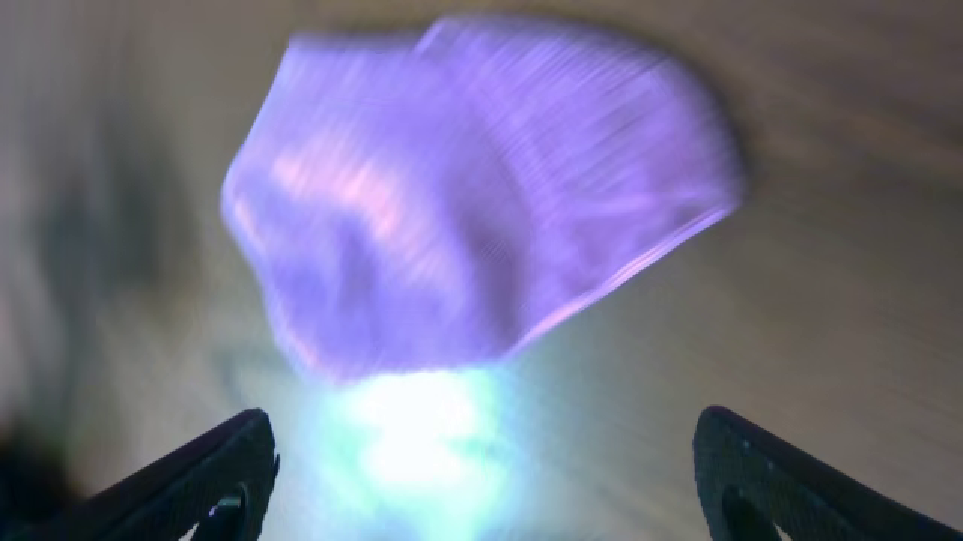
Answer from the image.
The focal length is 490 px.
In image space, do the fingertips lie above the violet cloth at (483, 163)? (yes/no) No.
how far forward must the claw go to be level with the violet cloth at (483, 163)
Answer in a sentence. Only counting the approach direction, the violet cloth at (483, 163) is forward of the fingertip plane by 0.163 m.
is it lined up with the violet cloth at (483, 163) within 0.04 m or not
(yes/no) Yes
